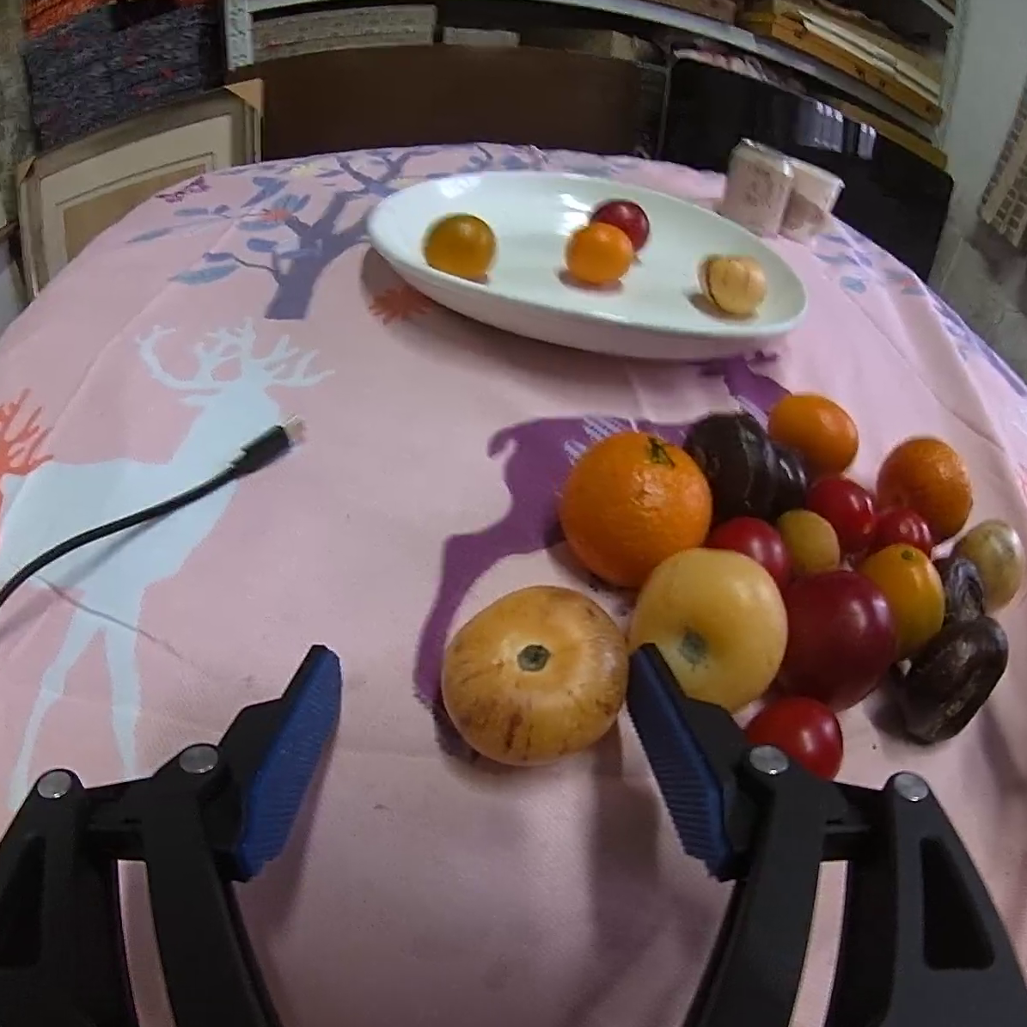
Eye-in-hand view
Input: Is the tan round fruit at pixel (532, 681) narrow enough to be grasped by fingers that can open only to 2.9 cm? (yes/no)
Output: no
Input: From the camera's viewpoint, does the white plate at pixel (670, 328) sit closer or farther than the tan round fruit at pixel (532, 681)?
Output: farther
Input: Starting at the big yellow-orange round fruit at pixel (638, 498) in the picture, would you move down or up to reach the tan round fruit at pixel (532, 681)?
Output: down
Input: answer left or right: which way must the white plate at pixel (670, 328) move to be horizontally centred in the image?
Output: left
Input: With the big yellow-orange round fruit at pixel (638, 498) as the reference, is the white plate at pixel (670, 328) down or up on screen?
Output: up
